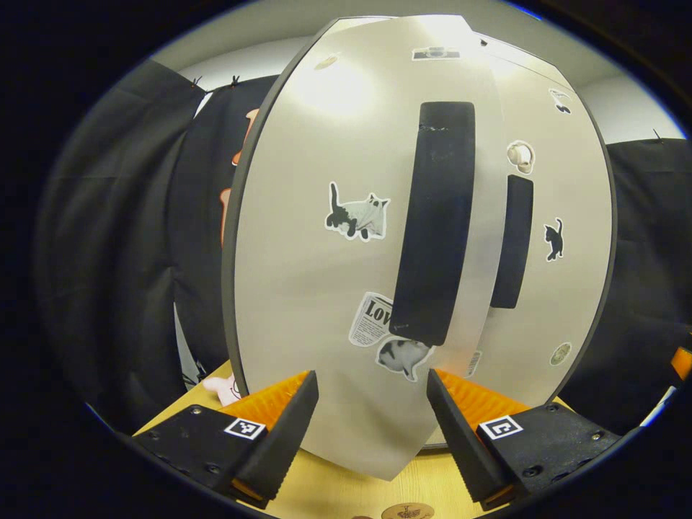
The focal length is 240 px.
Tell me whether point (524, 414) is closer to the camera than point (300, 380). (Y/N)
Y.
What's the range from the camera to point (485, 401)? (in cm)
It's 7.8 centimeters away.
Judging from the image, how far is point (300, 380) from point (197, 251)? (in cm)
About 82.1 centimeters apart.
Estimate how far from the lens point (207, 124) is. (in cm)
Roughly 66.8 centimeters.
So is point (197, 152) further from the camera than 40 centimeters, would you say? (Y/N)
Y.
